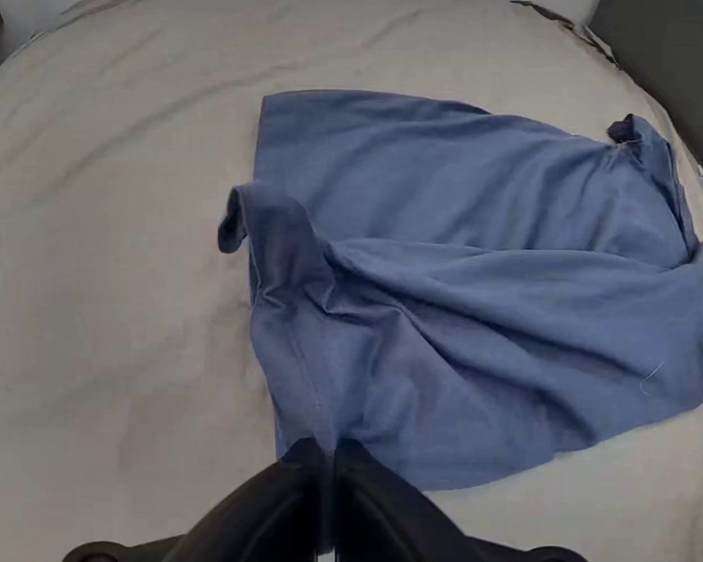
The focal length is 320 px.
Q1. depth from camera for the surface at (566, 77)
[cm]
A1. 43.3 cm

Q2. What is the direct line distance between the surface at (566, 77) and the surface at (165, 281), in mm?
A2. 696 mm

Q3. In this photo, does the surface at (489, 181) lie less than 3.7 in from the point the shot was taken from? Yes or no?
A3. No

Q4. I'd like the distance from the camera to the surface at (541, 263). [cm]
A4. 20.0 cm

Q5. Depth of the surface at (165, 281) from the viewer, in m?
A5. 0.167 m

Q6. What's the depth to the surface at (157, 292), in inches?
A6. 6.4 in

